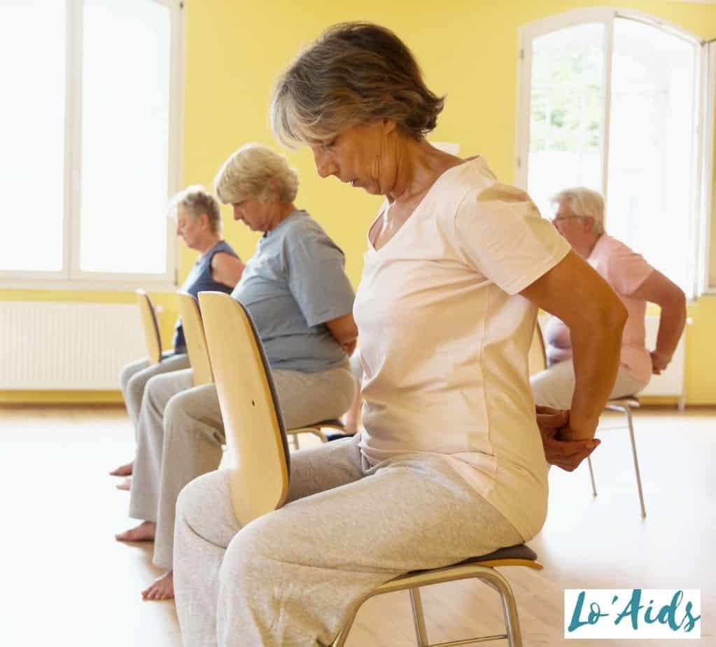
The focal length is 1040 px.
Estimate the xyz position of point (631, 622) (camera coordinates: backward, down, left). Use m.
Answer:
(-2.67, 0.77, -0.70)

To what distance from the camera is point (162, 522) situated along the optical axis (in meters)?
2.90

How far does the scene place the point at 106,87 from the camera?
6.65 m

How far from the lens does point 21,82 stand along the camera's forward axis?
6570 mm

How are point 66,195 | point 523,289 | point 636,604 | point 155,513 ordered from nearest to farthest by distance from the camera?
point 523,289 → point 636,604 → point 155,513 → point 66,195

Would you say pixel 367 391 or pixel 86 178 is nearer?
pixel 367 391

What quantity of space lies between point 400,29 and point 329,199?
1251 mm

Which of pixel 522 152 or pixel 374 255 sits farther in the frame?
pixel 522 152

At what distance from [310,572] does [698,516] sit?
2.92m

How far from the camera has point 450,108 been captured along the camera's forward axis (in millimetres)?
7055

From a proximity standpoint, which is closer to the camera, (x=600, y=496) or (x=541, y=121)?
(x=600, y=496)

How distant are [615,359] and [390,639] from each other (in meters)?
1.24

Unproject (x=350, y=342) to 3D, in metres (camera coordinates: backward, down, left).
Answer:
(-3.06, 0.05, 0.02)

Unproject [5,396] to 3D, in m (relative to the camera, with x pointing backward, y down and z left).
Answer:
(-6.58, 0.46, 2.23)

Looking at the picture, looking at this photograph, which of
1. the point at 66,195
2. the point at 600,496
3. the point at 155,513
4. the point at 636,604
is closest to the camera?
the point at 636,604

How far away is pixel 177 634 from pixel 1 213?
183 inches

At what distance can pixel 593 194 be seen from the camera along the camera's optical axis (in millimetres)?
4000

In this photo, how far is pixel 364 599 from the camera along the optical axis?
1.44 metres

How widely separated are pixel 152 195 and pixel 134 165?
0.22 meters

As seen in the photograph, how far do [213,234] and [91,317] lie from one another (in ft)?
7.85

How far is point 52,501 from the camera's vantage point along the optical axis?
397cm

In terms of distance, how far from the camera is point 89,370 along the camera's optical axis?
21.5ft

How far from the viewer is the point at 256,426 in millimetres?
1541
